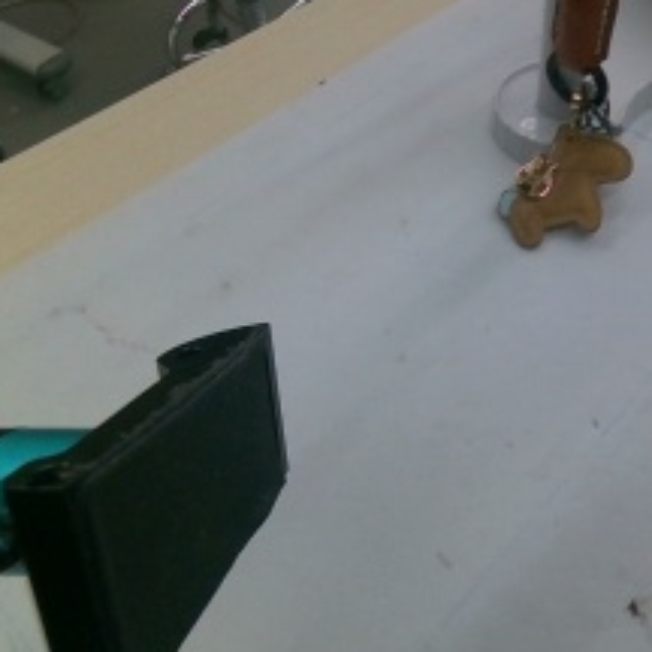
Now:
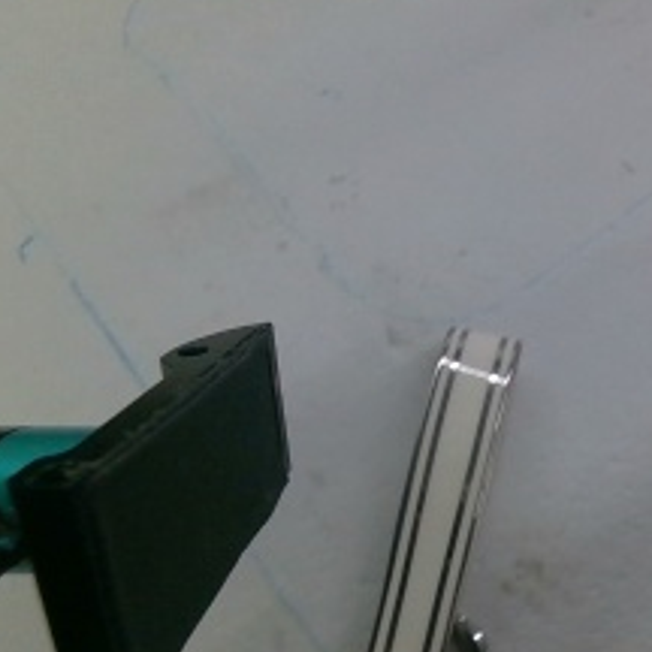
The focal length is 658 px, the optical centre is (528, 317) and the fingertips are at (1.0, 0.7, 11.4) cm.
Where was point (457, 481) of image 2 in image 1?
out of view
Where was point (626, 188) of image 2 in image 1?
[441, 591]
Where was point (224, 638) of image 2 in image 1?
out of view
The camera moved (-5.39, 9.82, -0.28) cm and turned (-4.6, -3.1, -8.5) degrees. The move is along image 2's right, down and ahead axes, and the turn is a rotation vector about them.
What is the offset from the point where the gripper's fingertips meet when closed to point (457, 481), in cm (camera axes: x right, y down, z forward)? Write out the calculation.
Same point in image 1: out of view, so can't triangulate
Depth ≈ 13.4 cm
Right of the camera = (x − centre x) × depth / focal length = (457 − 528) × 13.4 / 658 = -1.4 cm
Down from the camera = (y − centre y) × depth / focal length = (481 − 317) × 13.4 / 658 = 3.3 cm
From the fingertips = (right, down, depth) − fingertips = (-1.4, 3.3, 13.4) − (1.0, 0.7, 11.4) = (-2.4, 2.6, 2.0) cm
Would the fingertips close on that exact spot? no
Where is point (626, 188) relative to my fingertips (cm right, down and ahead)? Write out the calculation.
Same point in image 1: (441, 591)
Lens distortion: small
Without the rotation = (441, 591) rotated by (4.6, 3.1, 8.5) degrees = (445, 517)
Shift in y = 517 − 188 = 329 px
Pixels from centre = 517 − 317 = 200 px
Depth = (focal length × move down − pixels from centre × move ahead) / shift = (658 × 9.82 − 200 × (-0.28)) / 329 = (6461.56 − (-56)) / 329 = 6517.56 / 329 = 19.8 cm
Right of the camera = (x − centre x) × depth / focal length = (626 − 528) × 19.8 / 658 = 2.9 cm
Down from the camera = (y − centre y) × depth / focal length = (188 − 317) × 19.8 / 658 = -3.9 cm
From the fingertips = (right, down, depth) − fingertips = (2.9, -3.9, 19.8) − (1.0, 0.7, 11.4) = (1.9, -4.6, 8.4) cm
Would the fingertips close on that exact spot? no
